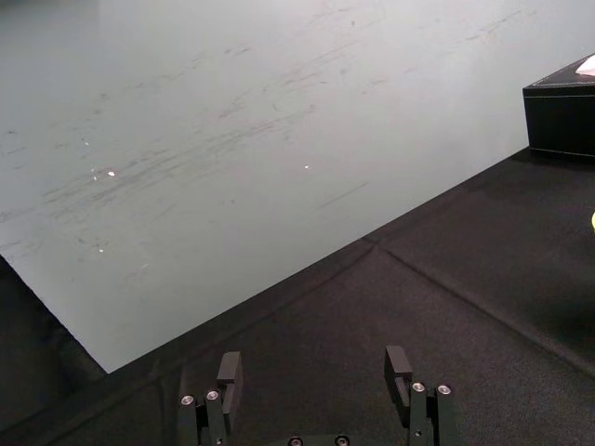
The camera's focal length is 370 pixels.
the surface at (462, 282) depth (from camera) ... 36.3 centimetres
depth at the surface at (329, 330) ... 40.3 centimetres
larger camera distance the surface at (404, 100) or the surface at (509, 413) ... the surface at (404, 100)
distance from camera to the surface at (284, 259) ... 75.5 centimetres
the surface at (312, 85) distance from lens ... 67.7 centimetres
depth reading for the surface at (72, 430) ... 45.7 centimetres
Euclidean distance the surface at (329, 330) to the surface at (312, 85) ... 46.1 centimetres
